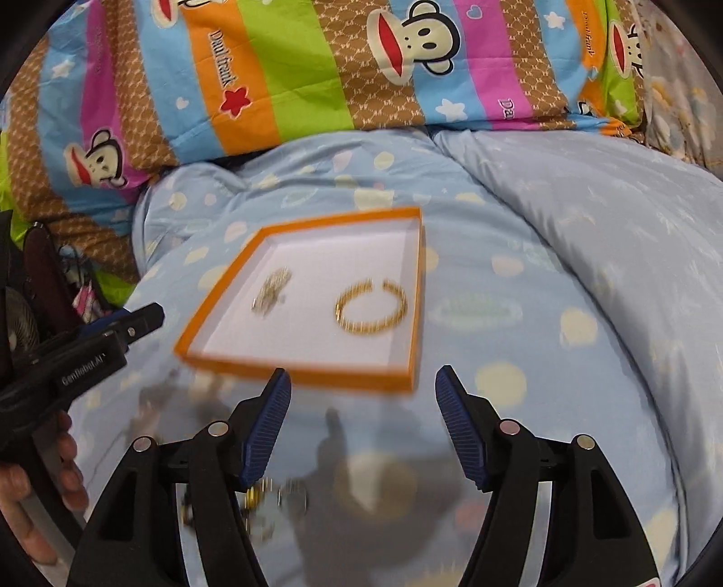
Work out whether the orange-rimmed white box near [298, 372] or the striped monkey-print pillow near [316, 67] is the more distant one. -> the striped monkey-print pillow
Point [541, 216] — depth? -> 241 millimeters
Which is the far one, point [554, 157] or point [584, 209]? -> point [554, 157]
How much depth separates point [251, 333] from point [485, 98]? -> 191 millimeters
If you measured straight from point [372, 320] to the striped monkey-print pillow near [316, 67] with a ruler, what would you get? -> 499 millimeters
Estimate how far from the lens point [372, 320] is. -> 226 millimeters
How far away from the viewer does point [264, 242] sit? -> 344 millimeters
